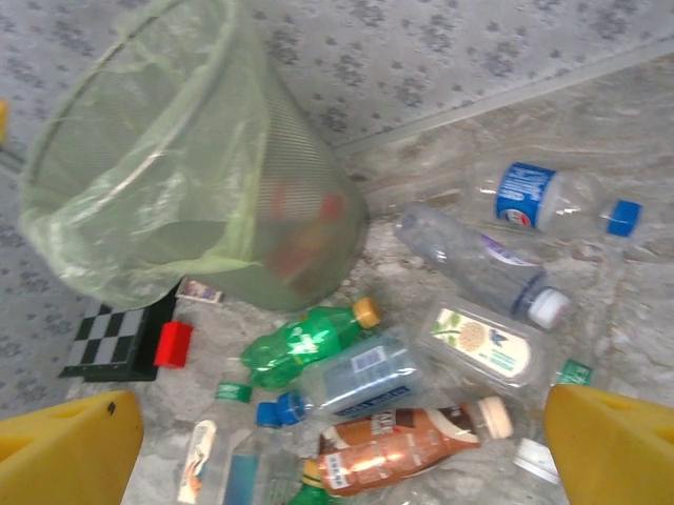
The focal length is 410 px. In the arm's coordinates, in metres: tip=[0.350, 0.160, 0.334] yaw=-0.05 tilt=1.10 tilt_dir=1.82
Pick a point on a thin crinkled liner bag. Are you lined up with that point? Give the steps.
Thin crinkled liner bag: pixel (95, 263)
Spot straight below the gripper: (541, 485)
Offset right in the picture ≈ -0.231 m
Offset up in the picture ≈ 0.138 m
Picture right, in the arm's axes = (cos(yaw), sin(yaw)) = (cos(-0.05), sin(-0.05)) = (0.999, -0.050)
Picture up, in the arm's axes = (-sin(yaw), cos(yaw)) = (0.050, 0.999)
Move = offset right × picture right + offset up × picture up = -0.231 × (0.999, -0.050) + 0.138 × (0.050, 0.999) = (-0.224, 0.149) m
New position = tip + move = (0.350, 0.160) + (-0.224, 0.149) = (0.126, 0.309) m
Length of the move = √((-0.224)² + 0.149²) = 0.269 m
Lined up (within 0.02 m)? 0.269 ≥ 0.02, so no
